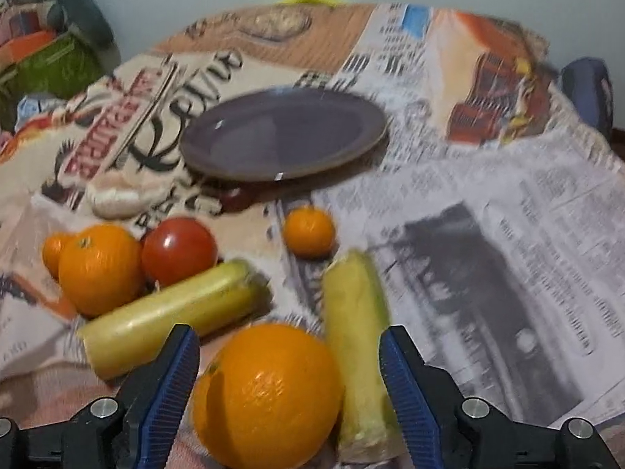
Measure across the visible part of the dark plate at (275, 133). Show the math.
Real size: about 18.7 cm
Opposite edges: (180, 148), (385, 118)
Size in pixels = sqrt((385 - 180)^2 + (148 - 118)^2) = 207 px
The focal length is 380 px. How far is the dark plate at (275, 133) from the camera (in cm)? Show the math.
Distance from the camera = focal length * real size / size in pixels = 380 * 18.7 / 207 = 34.3 cm
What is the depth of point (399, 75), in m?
0.44
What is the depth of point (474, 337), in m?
0.19
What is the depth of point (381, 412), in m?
0.14
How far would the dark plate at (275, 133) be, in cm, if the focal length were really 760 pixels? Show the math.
Distance from the camera = focal length * real size / size in pixels = 760 * 18.7 / 207 = 68.7 cm
